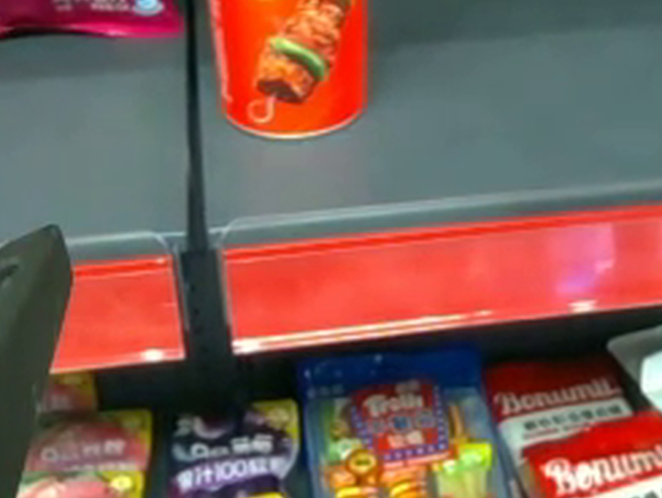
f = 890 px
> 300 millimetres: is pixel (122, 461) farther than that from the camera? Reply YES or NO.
YES
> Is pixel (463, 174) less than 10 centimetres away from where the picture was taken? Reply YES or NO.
NO
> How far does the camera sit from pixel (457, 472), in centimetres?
69.3 centimetres
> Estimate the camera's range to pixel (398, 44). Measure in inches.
18.1 inches
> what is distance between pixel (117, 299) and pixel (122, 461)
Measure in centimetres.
42.7 centimetres
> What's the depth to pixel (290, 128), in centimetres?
38.2 centimetres
